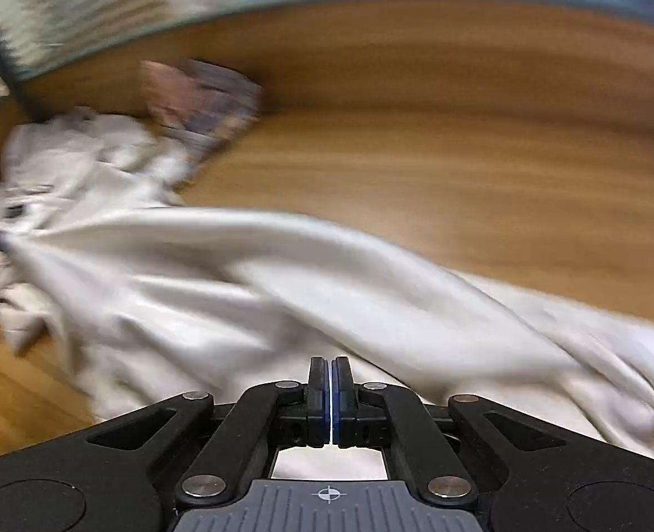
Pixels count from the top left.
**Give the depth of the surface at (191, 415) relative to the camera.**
7.9 centimeters.

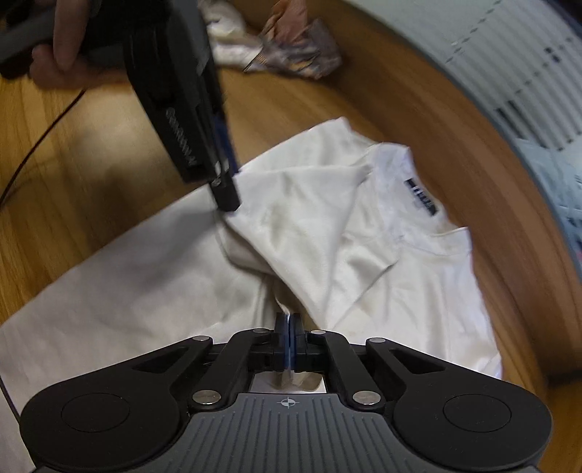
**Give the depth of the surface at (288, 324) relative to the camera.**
11.7 centimeters.

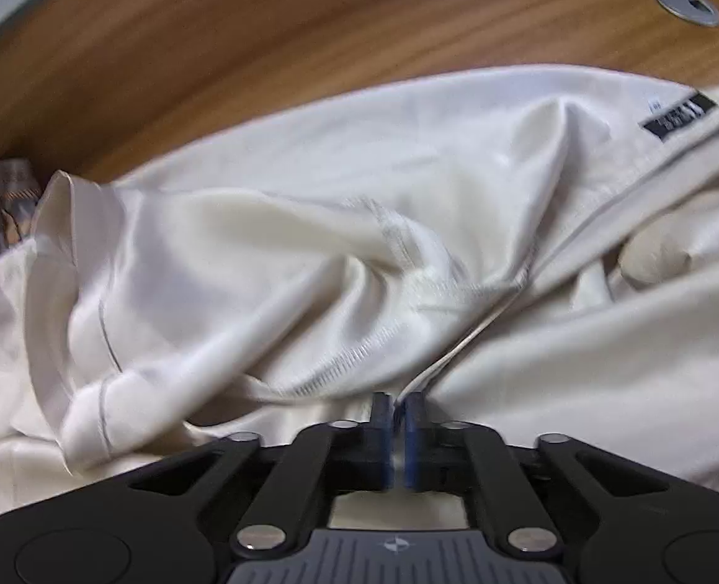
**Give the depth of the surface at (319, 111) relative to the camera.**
25.4 centimeters.

